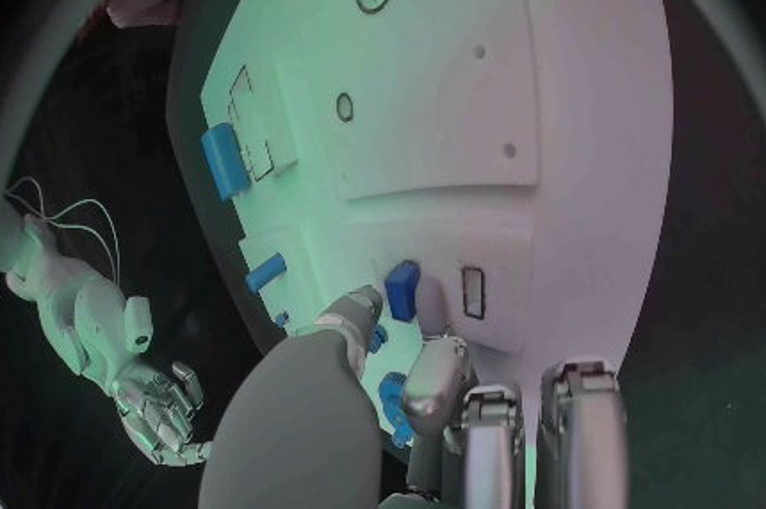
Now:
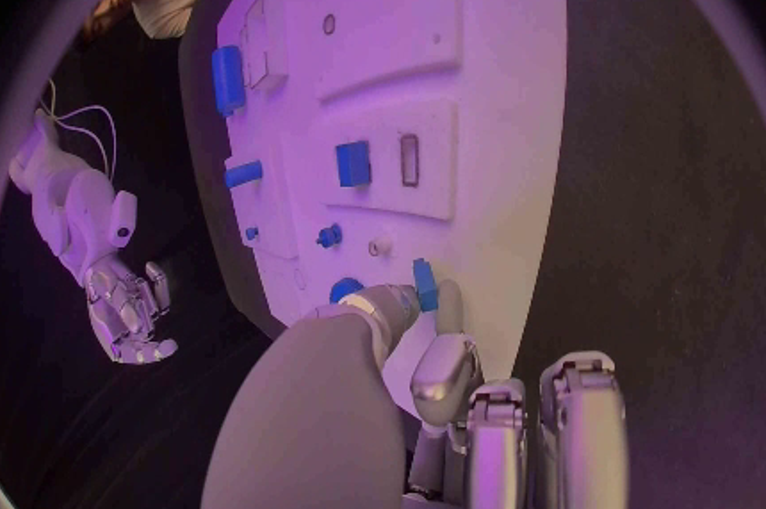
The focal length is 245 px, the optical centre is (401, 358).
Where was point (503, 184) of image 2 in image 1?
[579, 323]
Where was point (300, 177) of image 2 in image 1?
[331, 275]
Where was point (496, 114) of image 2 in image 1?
[578, 251]
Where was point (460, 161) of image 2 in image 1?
[533, 295]
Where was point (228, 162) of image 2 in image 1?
[246, 252]
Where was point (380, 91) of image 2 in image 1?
[427, 200]
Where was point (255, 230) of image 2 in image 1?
[285, 315]
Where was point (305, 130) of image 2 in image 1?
[331, 229]
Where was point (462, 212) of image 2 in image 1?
[532, 344]
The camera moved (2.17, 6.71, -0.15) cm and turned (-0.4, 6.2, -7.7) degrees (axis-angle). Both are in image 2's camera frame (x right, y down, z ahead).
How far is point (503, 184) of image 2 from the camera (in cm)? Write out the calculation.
Match in image 1: (579, 323)
Lens distortion: too large to triangulate
Depth by eye ≈ 10.5 cm
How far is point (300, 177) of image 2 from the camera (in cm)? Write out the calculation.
Match in image 1: (331, 275)
Lens distortion: too large to triangulate
Depth by eye ≈ 18.9 cm
